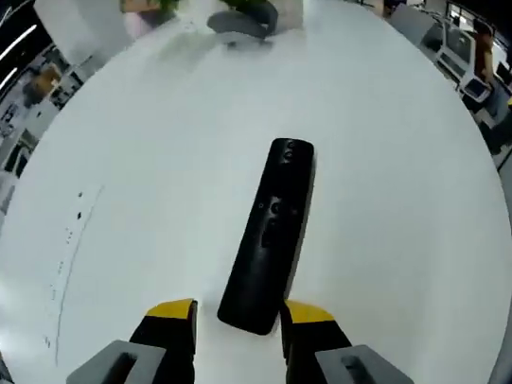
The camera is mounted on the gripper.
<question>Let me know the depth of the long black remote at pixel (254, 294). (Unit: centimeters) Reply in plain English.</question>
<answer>The camera is separated from the long black remote at pixel (254, 294) by 11.8 centimeters.</answer>
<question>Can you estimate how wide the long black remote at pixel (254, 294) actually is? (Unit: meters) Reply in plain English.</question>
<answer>In reality, the long black remote at pixel (254, 294) is 0.038 meters wide.</answer>
